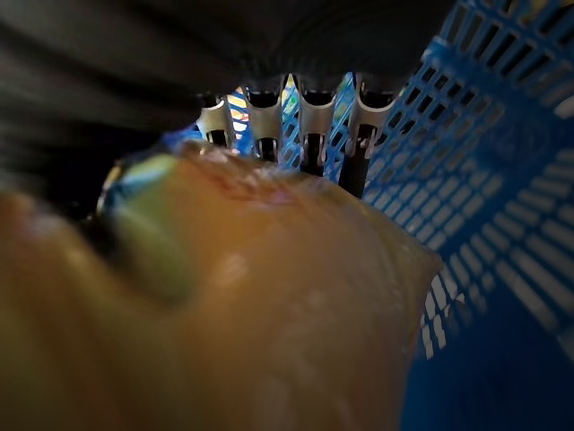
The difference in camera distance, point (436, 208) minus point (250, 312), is 8.9 in.
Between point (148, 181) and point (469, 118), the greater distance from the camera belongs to point (469, 118).
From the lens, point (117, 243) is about 2.5 in away.
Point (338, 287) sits 3.0 in from the camera.
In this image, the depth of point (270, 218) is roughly 3.1 in.
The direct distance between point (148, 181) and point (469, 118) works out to 10.7 in.
